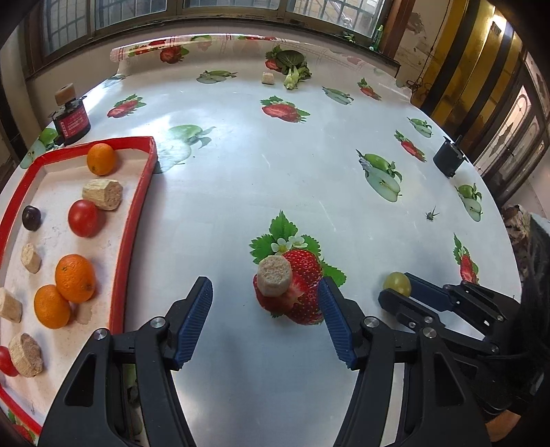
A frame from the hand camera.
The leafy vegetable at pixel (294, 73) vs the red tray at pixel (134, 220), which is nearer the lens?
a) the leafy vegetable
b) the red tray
b) the red tray
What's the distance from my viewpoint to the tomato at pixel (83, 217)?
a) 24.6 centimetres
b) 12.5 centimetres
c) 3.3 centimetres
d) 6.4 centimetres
b) 12.5 centimetres
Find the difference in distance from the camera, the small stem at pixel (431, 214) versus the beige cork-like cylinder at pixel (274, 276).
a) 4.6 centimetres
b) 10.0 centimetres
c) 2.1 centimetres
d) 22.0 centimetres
b) 10.0 centimetres
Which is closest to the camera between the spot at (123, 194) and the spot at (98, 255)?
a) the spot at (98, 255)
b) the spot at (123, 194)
a) the spot at (98, 255)
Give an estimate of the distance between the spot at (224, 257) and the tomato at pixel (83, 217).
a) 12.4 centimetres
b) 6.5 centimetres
a) 12.4 centimetres
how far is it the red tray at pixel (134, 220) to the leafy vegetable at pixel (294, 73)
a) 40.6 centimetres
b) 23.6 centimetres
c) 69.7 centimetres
a) 40.6 centimetres
